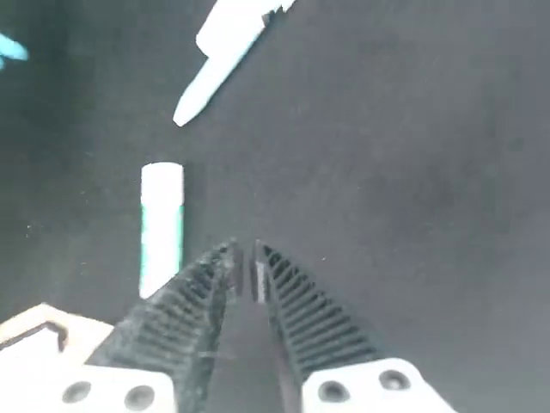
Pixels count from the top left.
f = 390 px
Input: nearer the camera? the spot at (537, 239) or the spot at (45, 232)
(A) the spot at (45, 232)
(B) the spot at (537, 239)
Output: A
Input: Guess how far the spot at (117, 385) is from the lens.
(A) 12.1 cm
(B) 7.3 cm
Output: B
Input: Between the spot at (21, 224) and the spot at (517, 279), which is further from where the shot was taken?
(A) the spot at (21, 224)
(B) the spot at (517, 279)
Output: B
